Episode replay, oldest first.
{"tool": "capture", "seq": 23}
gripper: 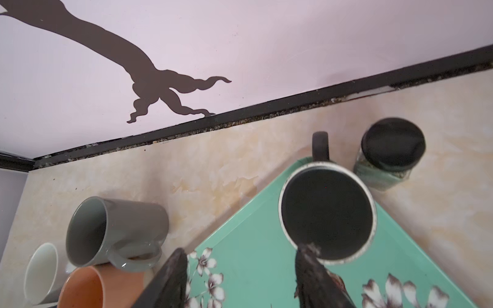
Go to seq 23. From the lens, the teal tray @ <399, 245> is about 0.24 meters away.
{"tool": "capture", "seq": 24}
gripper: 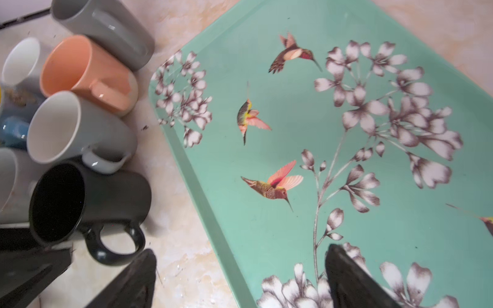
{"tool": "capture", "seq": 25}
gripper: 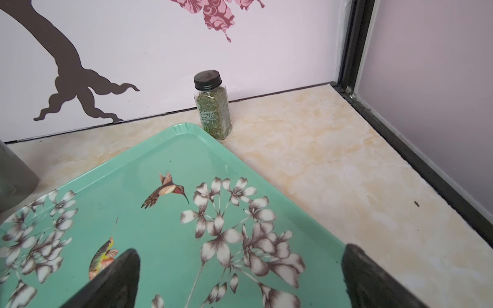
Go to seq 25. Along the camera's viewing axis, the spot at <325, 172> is 0.29 meters out.
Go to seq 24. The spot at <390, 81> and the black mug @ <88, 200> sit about 0.34 meters from each other.
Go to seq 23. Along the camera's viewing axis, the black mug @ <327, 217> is 0.18 meters out.
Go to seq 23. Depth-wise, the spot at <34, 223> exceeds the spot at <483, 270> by 0.29 meters.
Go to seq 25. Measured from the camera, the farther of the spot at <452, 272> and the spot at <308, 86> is the spot at <308, 86>.
